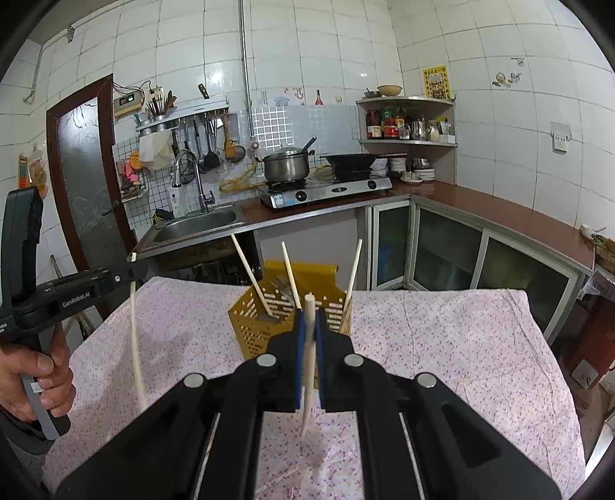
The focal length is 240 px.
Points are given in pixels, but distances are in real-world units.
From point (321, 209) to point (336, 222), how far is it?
17.1cm

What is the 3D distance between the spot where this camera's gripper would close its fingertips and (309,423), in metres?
0.233

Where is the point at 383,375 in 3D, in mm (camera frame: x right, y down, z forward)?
(26, 42, 70)

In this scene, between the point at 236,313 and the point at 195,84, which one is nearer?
the point at 236,313

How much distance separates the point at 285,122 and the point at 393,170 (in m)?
0.907

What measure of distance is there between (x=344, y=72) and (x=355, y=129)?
48.2 cm

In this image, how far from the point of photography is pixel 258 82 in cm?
122.3

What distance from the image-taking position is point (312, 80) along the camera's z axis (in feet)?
4.398

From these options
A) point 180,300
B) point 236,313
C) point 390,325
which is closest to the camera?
point 236,313

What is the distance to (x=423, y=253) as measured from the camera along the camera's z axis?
4.423ft

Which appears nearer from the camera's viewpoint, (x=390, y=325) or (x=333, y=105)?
(x=390, y=325)

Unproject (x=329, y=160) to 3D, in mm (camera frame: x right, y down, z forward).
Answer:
(131, -548, 1332)

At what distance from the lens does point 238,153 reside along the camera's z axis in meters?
1.330

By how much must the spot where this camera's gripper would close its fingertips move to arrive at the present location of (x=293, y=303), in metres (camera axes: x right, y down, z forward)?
(-0.021, 0.034, 0.197)

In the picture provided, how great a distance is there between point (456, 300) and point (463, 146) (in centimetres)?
146.0

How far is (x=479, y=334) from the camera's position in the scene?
0.339 m

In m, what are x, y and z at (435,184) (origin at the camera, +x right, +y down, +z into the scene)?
(0.948, -0.506, 1.521)

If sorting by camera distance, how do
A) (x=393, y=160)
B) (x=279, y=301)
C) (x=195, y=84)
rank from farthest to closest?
(x=393, y=160) → (x=195, y=84) → (x=279, y=301)

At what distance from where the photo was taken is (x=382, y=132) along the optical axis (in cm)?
153.4

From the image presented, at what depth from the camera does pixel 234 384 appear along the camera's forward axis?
2.59 inches

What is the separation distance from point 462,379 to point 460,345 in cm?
7.3

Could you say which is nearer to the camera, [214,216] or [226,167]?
[214,216]

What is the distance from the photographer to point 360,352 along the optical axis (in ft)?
1.196

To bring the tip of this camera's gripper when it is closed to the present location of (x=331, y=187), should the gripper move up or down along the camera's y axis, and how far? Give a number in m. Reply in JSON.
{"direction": "up", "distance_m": 0.364}

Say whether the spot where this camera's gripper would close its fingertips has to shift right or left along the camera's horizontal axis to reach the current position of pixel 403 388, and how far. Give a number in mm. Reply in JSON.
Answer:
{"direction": "right", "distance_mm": 33}

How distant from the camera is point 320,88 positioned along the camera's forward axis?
1387 mm

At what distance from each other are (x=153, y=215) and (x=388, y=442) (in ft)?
5.049
